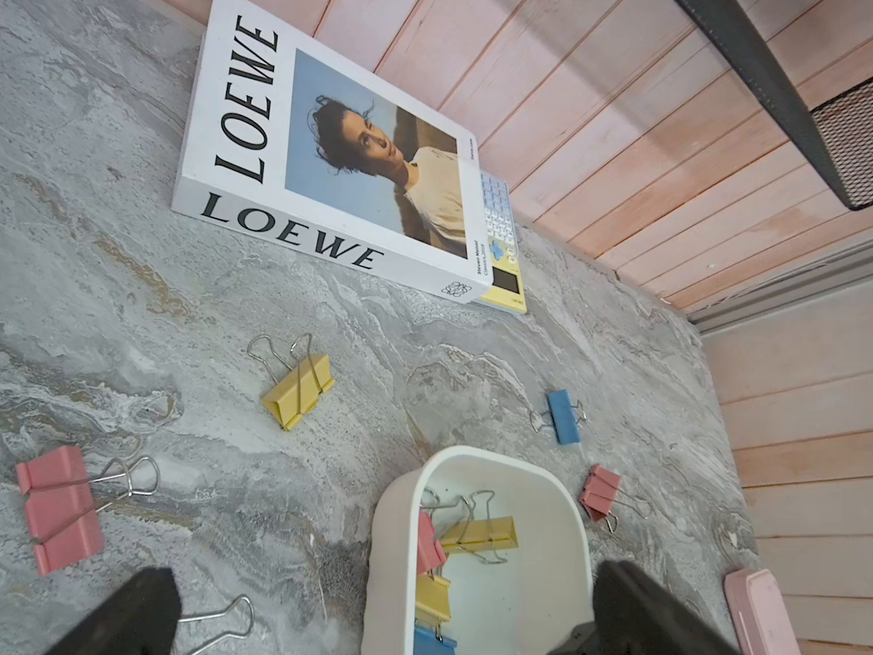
Input: Between saying the yellow binder clip at <297, 391> is on the photo's right and saying it is on the photo's left, which is the mistake, the first or the second?
Output: the first
Input: Pulling a string tight with the yellow binder clip at <297, 391> as the anchor and the pink clip at <602, 487> as the far end, which way does it stretch in the image, left or right?
Output: right
Input: Discarding the one that sits lower in the picture, which of the pink clip at <602, 487> or the book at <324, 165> is kept?
Output: the book
Input: Would a camera move just long enough to touch the pink clip at <602, 487> be too short to touch the yellow binder clip at <297, 391>?
Output: no
Input: Would pushing the pink clip at <602, 487> to the right, as seen from the camera, move it toward the book?
Output: no
Input: To stretch a string straight from the camera to one object, which needs the longer string, the yellow binder clip at <297, 391> or the pink clip at <602, 487>?
Output: the pink clip
